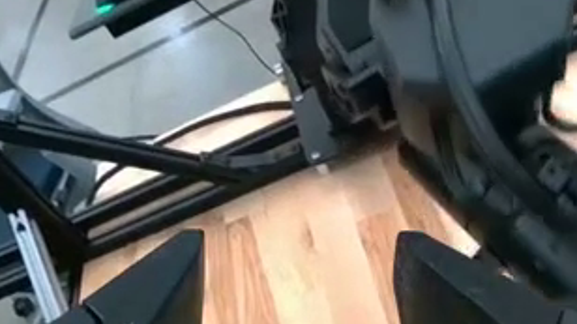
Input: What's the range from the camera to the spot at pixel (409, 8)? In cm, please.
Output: 21.4
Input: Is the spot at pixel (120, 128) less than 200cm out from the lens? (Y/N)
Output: N
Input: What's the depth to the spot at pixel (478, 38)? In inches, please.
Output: 7.9
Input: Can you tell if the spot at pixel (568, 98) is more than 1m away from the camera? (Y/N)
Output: N
